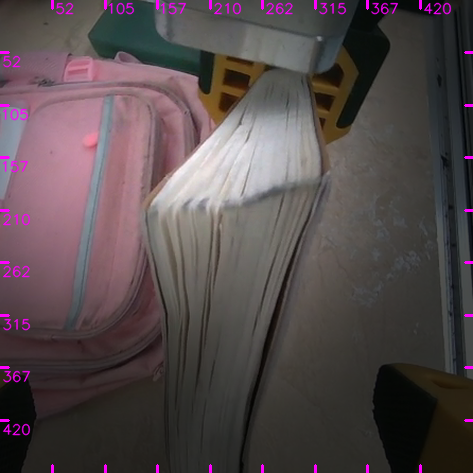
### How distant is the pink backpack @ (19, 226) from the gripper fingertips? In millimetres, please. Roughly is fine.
285 mm.

